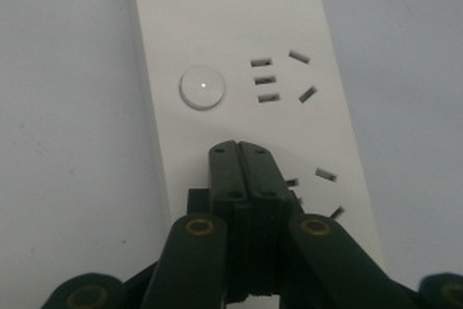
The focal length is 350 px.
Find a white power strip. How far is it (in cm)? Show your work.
Position in the image: (243, 84)
Edges: (152, 127), (343, 96)
Size in pixels = √((343 − 152)² + (127 − 96)²) = 193 px
Actual size ≈ 7.1 cm
Distance from the camera = focal length × actual size ÷ size in pixels = 350 × 7.1 ÷ 193 = 12.9 cm
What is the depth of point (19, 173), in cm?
13.3
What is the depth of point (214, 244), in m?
0.065
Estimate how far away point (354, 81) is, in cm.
16.5
